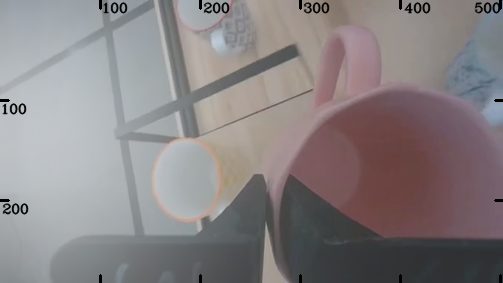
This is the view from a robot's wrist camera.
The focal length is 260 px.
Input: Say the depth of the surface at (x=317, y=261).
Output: 0.062 m
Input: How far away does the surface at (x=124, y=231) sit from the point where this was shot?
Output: 1.572 m
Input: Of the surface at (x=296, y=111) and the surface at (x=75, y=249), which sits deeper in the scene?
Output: the surface at (x=296, y=111)
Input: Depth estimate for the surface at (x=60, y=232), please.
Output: 1.789 m
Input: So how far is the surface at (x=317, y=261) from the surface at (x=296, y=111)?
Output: 0.278 m
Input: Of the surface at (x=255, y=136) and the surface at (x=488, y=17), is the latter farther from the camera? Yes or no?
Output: no
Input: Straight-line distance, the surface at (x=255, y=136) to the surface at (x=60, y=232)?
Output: 2.096 m
